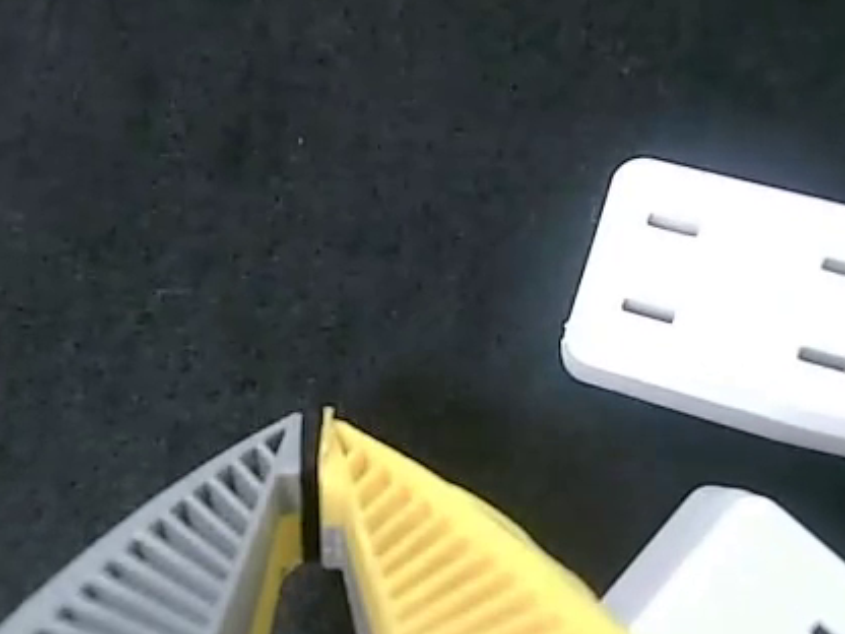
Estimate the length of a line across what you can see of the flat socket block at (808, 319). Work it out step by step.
Real span ≈ 3.1 cm
Edge pixels: (778, 439), (837, 204)
Apparent span = √((837 - 778)² + (439 - 204)²) = 242 px
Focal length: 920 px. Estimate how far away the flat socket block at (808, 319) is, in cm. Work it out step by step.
Distance from the camera = focal length · real span / apparent span = 920 · 3.1 / 242 = 11.8 cm
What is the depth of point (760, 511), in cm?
11.9
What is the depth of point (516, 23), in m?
0.15
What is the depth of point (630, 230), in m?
0.12
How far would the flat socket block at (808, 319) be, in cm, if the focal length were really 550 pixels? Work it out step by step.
Distance from the camera = focal length · real span / apparent span = 550 · 3.1 / 242 = 7.0 cm
